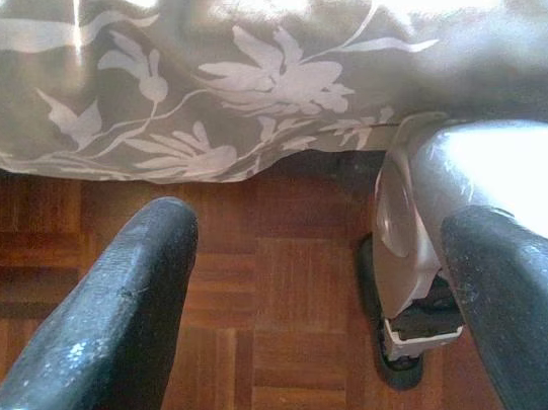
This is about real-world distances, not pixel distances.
Measured point to point, the spot at pixel <404, 341> and the spot at pixel <222, 15> are 347 millimeters apart.
In terms of distance to the camera, between the spot at pixel <404, 341> and the spot at pixel <419, 60> the larger belongs to the spot at pixel <404, 341>.
The camera sees the spot at pixel <411, 102> at a depth of 219 millimeters.
Relative to the camera, the spot at pixel <189, 59> sits at a depth of 184 millimeters.
The spot at pixel <541, 70> is at a depth of 178 millimeters.
